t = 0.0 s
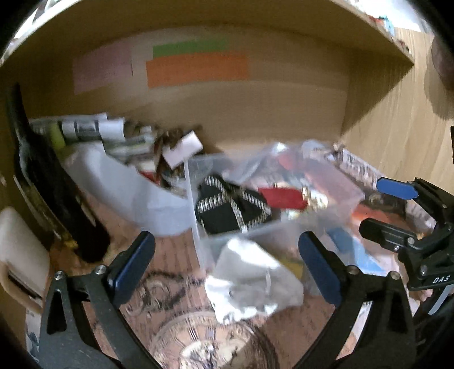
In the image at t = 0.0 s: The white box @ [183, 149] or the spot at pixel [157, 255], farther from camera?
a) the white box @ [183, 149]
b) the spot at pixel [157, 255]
a)
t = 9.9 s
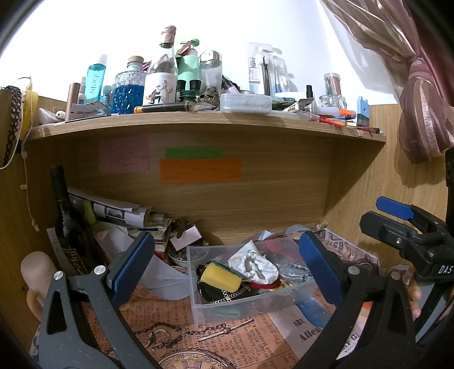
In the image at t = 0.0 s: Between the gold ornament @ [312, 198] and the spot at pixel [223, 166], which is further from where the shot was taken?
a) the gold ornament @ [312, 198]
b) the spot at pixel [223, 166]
b)
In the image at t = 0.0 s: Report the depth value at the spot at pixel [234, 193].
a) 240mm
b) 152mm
a)
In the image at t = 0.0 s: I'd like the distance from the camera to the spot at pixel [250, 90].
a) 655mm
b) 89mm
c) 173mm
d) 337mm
d)
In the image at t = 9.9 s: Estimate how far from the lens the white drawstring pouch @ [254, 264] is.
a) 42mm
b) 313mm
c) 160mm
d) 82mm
b)
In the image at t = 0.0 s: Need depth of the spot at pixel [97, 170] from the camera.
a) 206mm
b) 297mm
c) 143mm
a)
